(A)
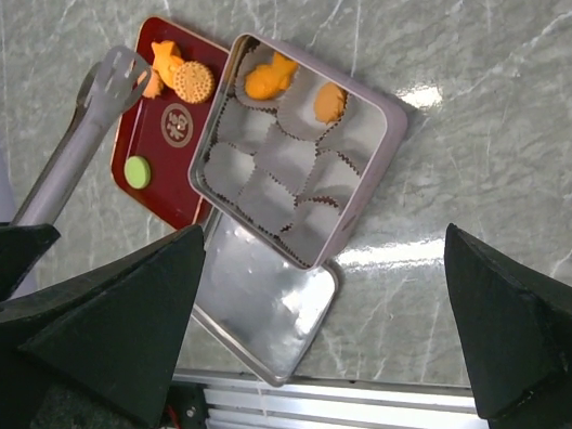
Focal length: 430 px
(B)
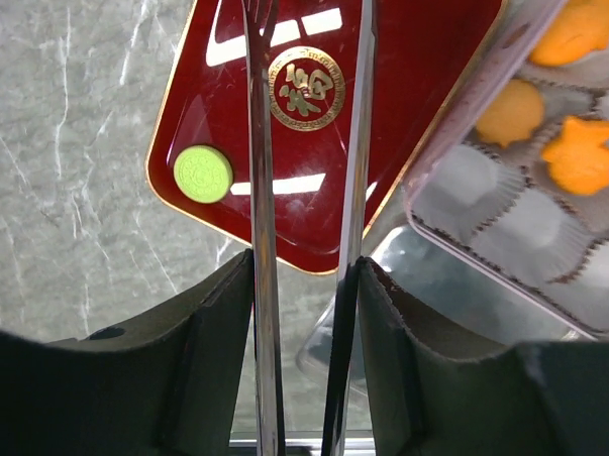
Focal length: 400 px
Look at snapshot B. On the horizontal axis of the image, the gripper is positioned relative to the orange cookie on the left.
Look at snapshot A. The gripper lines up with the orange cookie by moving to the left.
